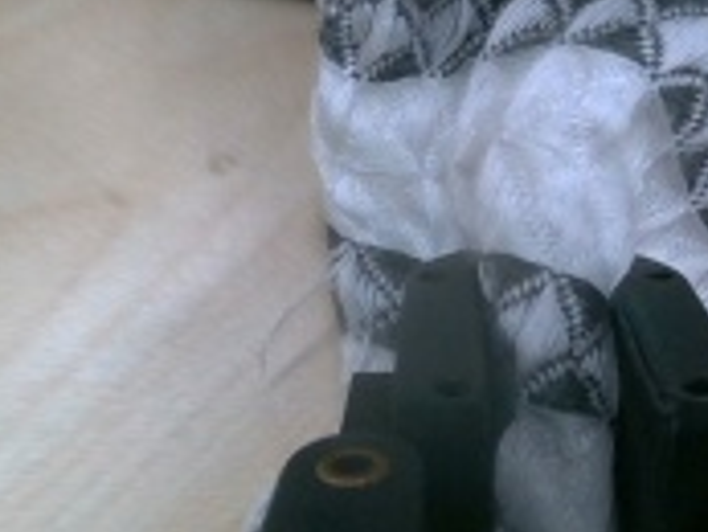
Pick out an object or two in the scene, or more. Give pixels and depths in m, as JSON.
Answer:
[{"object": "white-and-grey patterned cloth", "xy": [611, 87], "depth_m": 0.086}]

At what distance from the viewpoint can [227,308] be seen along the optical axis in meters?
0.12

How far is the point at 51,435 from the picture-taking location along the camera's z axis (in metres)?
0.12

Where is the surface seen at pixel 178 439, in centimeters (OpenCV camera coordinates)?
(-2.3, 2.3, 12.0)

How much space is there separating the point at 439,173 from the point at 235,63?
0.05 m

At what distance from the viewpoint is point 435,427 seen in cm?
7.4

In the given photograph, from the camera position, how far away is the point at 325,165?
101 mm

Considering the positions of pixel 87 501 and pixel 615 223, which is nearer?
pixel 615 223

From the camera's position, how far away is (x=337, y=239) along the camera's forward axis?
0.369ft

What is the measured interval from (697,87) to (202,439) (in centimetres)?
7.6

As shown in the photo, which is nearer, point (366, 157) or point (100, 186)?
point (366, 157)

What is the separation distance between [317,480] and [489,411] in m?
0.02

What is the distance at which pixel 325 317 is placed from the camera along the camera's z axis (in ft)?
0.41

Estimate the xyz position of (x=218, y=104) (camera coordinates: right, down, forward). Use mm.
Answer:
(-19, -24, 133)

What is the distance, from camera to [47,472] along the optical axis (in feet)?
0.39

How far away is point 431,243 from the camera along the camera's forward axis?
3.86 inches

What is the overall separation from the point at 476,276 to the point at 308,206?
0.145 feet

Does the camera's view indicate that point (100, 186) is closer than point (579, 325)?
No
